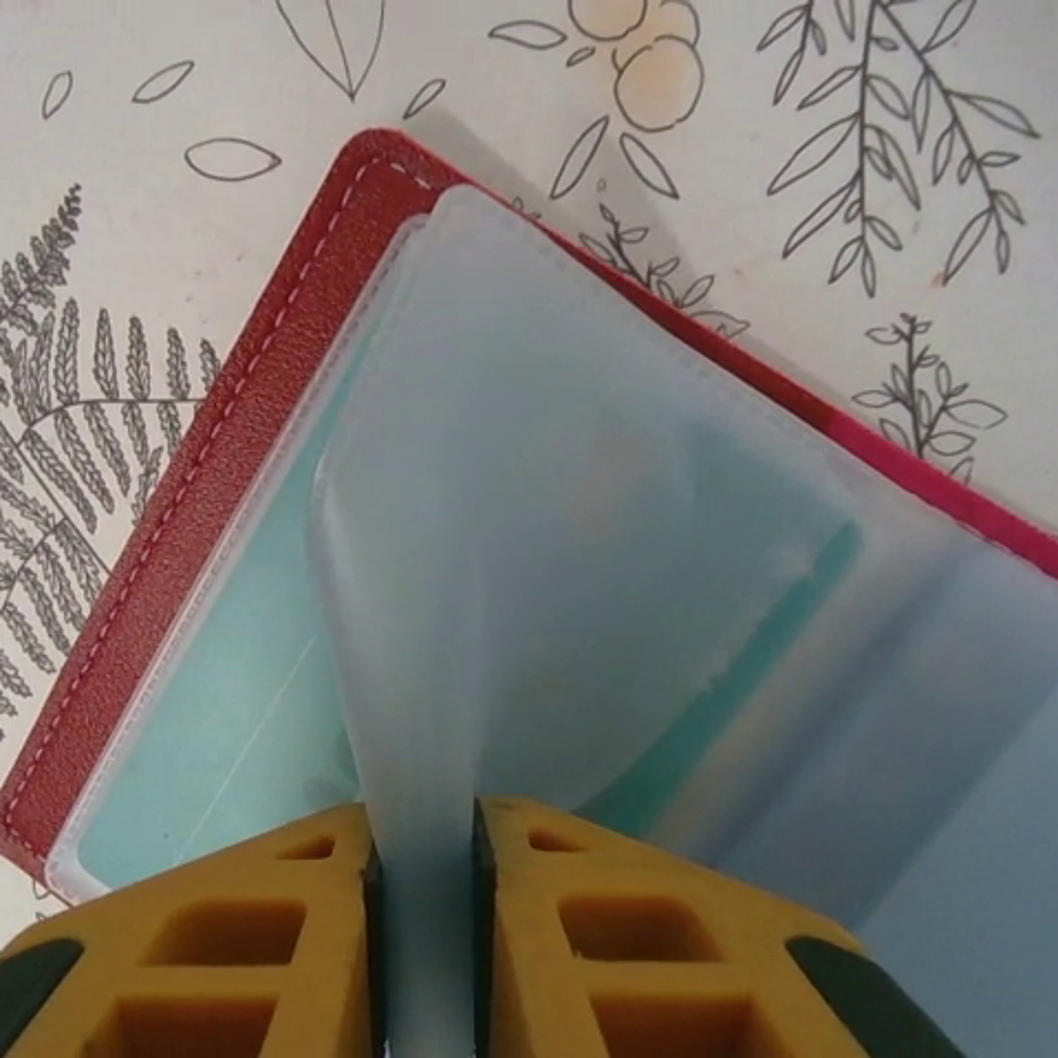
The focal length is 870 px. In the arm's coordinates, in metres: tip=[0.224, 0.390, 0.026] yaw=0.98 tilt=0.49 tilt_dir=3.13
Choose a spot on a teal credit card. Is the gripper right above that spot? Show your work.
Teal credit card: pixel (214, 739)
Where the gripper would land: (430, 843)
Gap right in the image ~ -0.031 m
Gap up in the image ~ 0.005 m
Image right, in the arm's axes = (cos(yaw), sin(yaw)) = (cos(0.98), sin(0.98)) = (0.557, 0.830)
Image up, in the arm's axes = (-sin(yaw), cos(yaw)) = (-0.830, 0.557)
Move = gap right * image right + gap up * image up = -0.031 * (0.557, 0.830) + 0.005 * (-0.830, 0.557) = (-0.021, -0.023) m
Target = tip + move = (0.224, 0.390) + (-0.021, -0.023) = (0.203, 0.367) m
Length of the move = sqrt((-0.021)**2 + (-0.023)**2) = 0.031 m
Lined up (within 0.02 m)? 0.031 >= 0.02, so no
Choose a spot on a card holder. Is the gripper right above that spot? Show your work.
Card holder: pixel (192, 508)
Where the gripper would land: (430, 843)
Gap right in the image ~ -0.033 m
Gap up in the image ~ 0.035 m
Image right, in the arm's axes = (cos(yaw), sin(yaw)) = (cos(0.98), sin(0.98)) = (0.557, 0.830)
Image up, in the arm's axes = (-sin(yaw), cos(yaw)) = (-0.830, 0.557)
Move = gap right * image right + gap up * image up = -0.033 * (0.557, 0.830) + 0.035 * (-0.830, 0.557) = (-0.047, -0.008) m
Target = tip + move = (0.224, 0.390) + (-0.047, -0.008) = (0.177, 0.382) m
Length of the move = sqrt((-0.047)**2 + (-0.008)**2) = 0.048 m
Lined up (within 0.02 m)? 0.048 >= 0.02, so no
